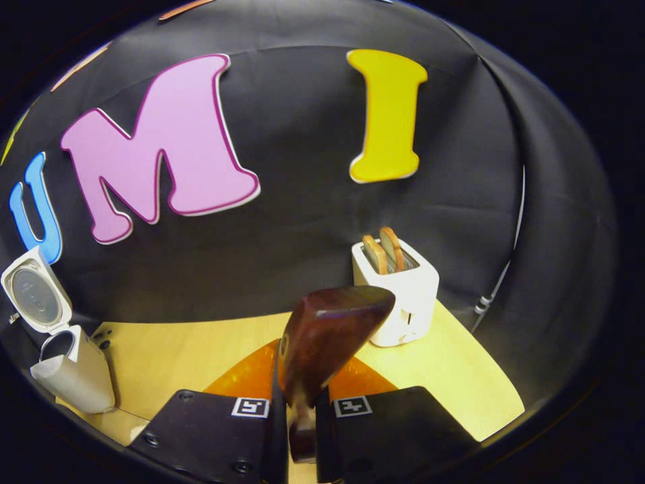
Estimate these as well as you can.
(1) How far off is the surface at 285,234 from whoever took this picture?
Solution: 39.3 centimeters
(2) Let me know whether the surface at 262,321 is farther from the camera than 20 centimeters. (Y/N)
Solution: Y
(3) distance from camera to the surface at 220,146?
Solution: 25.6 centimeters
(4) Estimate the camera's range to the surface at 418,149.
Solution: 36.8 centimeters
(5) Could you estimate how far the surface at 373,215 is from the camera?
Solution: 43.6 centimeters
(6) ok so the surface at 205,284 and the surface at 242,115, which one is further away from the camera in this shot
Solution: the surface at 205,284
